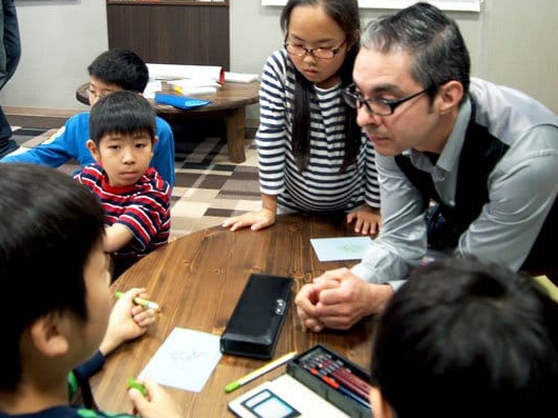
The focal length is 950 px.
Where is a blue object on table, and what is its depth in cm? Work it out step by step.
Position in the image: (179, 101)
Endpoints: (154, 97), (209, 103)
Span in the image = √((209 − 154)² + (103 − 97)²) = 55 px
Real span ≈ 22.8 cm
Distance = focal length × real span / span in the image = 950 × 22.8 / 55 = 393.8 cm
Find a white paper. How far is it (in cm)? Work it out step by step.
Position in the image: (185, 360)
Endpoints: (140, 378), (218, 342)
Span in the image = √((218 − 140)² + (378 − 342)²) = 86 px
Real span ≈ 13.8 cm
Distance = focal length × real span / span in the image = 950 × 13.8 / 86 = 152.4 cm
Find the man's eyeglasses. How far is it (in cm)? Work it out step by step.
Position in the image: (376, 102)
Endpoints: (344, 99), (427, 91)
Span in the image = √((427 − 344)² + (99 − 91)²) = 83 px
Real span ≈ 14.9 cm
Distance = focal length × real span / span in the image = 950 × 14.9 / 83 = 170.5 cm
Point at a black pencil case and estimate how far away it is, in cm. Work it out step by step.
Position in the image: (257, 317)
Endpoints: (238, 354), (279, 276)
Span in the image = √((279 − 238)² + (354 − 276)²) = 88 px
Real span ≈ 14.8 cm
Distance = focal length × real span / span in the image = 950 × 14.8 / 88 = 159.8 cm
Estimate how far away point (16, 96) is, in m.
5.248
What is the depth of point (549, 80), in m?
4.497
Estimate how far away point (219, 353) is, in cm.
154.0
